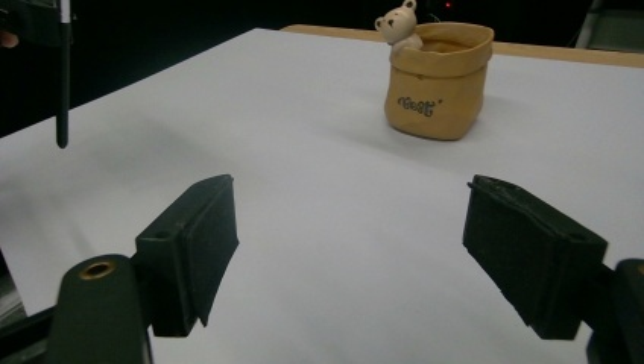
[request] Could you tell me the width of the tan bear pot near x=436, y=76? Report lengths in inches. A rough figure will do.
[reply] Probably around 3 inches.
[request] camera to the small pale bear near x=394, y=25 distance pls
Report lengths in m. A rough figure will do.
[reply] Estimated at 0.25 meters.
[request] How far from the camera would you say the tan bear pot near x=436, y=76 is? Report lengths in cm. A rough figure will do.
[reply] Depth: 25 centimeters.
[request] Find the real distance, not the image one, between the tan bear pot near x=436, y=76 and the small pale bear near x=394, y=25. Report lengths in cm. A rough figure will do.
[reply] The distance is about 5 centimeters.
